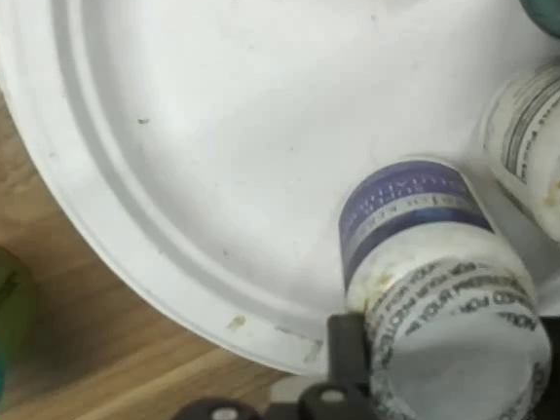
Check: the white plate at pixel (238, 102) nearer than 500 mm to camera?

yep

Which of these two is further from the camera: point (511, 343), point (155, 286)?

point (155, 286)

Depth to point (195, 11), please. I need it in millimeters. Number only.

210

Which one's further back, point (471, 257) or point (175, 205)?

point (175, 205)

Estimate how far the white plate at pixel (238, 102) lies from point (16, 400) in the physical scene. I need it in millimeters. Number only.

133

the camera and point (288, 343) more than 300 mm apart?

nope

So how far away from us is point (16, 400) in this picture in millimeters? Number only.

254

